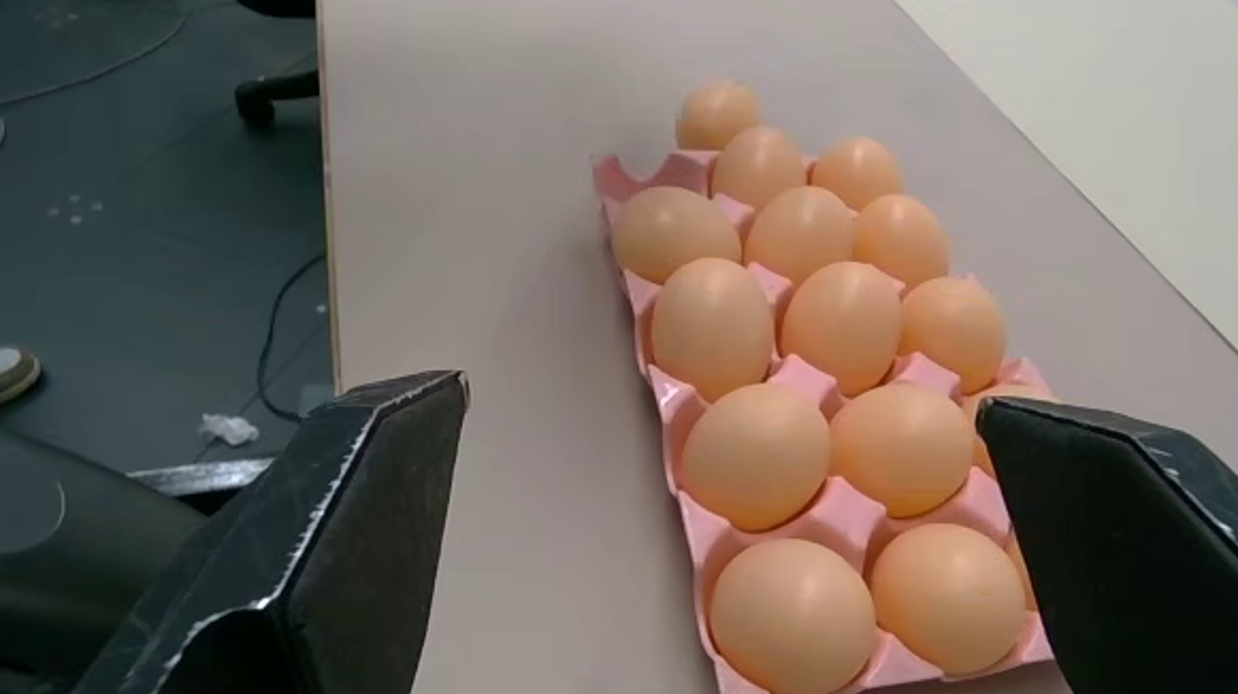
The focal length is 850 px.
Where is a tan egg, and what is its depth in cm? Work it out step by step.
Pixel: (902, 437)
Edge pixels: (901, 384), (901, 516)
Span in pixels = 516 - 384 = 132 px
Actual span ≈ 3.9 cm
Distance from the camera = focal length × actual span / span in pixels = 850 × 3.9 / 132 = 25.1 cm
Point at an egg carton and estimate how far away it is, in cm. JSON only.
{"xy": [844, 518], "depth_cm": 22.7}
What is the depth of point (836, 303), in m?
0.27
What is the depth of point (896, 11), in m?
0.58
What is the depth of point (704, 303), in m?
0.26
